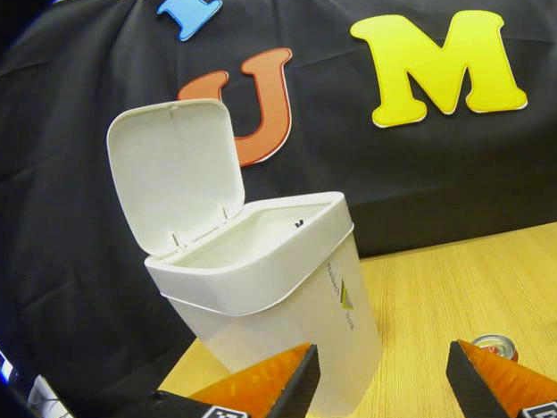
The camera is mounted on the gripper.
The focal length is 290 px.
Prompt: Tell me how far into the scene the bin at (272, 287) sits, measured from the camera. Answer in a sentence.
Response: I'd estimate 21.3 cm.

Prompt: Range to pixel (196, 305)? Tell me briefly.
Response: Close to 25.7 cm.

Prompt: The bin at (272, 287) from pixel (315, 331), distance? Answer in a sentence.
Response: That's roughly 7.8 cm.

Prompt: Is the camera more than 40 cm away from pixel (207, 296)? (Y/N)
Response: N

